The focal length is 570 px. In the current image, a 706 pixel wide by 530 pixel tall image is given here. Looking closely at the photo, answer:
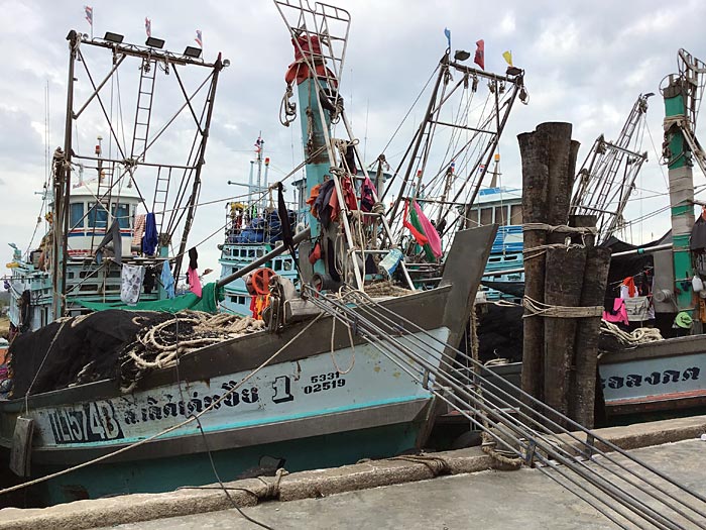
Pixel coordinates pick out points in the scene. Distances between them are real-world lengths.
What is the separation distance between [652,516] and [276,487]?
2288 millimetres

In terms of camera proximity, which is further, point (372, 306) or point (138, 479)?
point (138, 479)

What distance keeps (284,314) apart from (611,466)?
3165 mm

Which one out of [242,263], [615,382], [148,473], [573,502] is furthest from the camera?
[242,263]

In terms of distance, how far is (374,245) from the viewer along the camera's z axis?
23.8 ft

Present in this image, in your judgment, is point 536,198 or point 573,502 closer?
point 573,502

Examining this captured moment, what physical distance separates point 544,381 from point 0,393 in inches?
345

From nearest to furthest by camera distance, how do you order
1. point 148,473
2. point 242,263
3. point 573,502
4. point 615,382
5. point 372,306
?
1. point 573,502
2. point 372,306
3. point 148,473
4. point 615,382
5. point 242,263

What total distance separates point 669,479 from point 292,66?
279 inches

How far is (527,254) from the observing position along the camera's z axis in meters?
5.85

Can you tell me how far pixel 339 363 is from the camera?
5.65m

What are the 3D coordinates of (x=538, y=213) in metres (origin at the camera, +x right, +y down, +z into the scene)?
(1.86, -0.52, 5.77)

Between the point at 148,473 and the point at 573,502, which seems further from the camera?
the point at 148,473

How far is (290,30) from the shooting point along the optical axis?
8.19 m

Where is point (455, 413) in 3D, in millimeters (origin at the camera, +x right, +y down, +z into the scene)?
(1404, 2033, 7867)

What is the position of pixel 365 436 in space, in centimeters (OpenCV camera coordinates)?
(13, 171, 573)

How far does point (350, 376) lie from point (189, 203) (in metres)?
7.97

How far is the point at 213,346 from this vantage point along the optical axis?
236 inches

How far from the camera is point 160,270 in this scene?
40.8 feet

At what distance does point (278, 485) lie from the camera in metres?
3.88

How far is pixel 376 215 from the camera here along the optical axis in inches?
285

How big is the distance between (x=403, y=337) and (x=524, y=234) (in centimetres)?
171

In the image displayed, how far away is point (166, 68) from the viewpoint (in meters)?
11.7
